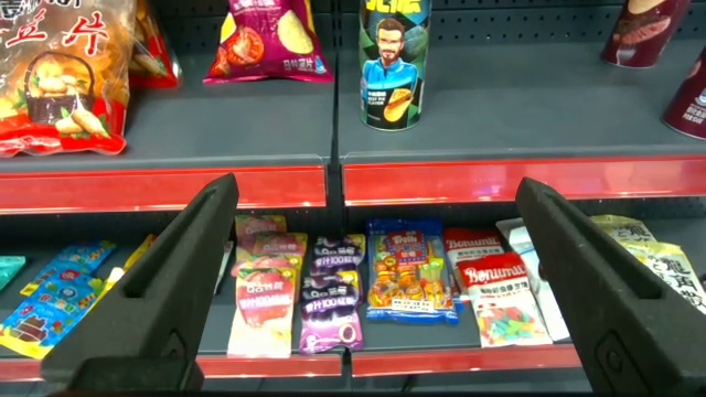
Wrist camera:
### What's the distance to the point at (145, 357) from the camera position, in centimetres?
6.8 cm

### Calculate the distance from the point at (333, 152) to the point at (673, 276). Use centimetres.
76.1 cm

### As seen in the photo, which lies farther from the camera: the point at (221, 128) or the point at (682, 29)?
the point at (682, 29)

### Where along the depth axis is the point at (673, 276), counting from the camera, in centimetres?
71.3 cm

